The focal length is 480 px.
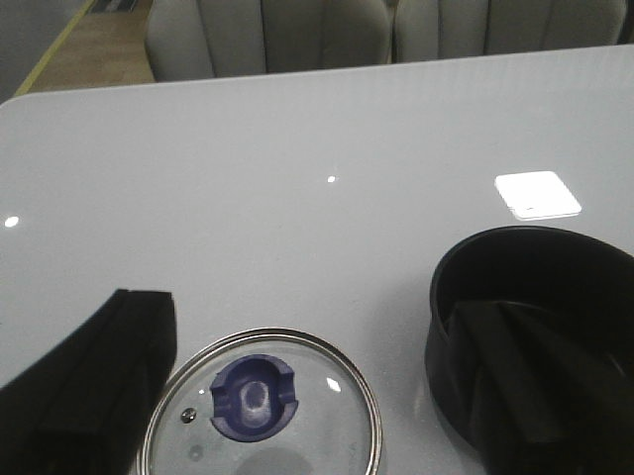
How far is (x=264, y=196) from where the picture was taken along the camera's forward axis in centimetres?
57.6

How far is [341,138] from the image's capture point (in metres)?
0.670

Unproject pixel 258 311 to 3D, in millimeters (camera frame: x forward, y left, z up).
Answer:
(446, 55, -88)

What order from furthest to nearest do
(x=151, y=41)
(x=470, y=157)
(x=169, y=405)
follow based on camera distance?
1. (x=151, y=41)
2. (x=470, y=157)
3. (x=169, y=405)

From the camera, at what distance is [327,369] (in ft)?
1.307

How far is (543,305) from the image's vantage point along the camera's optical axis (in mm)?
420

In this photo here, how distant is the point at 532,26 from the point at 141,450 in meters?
1.106

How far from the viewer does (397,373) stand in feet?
1.288

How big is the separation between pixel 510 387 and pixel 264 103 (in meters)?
0.704

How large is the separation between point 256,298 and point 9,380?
0.692 feet

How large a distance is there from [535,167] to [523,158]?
0.022 m

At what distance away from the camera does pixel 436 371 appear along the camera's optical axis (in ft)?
1.144

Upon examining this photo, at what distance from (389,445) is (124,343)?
31.1cm

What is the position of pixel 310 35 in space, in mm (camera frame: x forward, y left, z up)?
(1038, 15, 384)

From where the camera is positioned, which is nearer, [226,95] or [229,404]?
[229,404]

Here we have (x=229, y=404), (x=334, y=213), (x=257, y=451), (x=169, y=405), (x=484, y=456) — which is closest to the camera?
(x=484, y=456)

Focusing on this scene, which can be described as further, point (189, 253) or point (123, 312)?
point (189, 253)

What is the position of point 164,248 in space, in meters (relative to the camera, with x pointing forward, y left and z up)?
(0.513, 0.161, -0.035)

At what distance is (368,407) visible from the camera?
369 millimetres

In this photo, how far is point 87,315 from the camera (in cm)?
45.0

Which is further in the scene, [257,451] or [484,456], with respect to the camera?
[257,451]

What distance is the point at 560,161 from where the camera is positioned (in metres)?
0.612

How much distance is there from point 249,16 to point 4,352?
2.678 feet
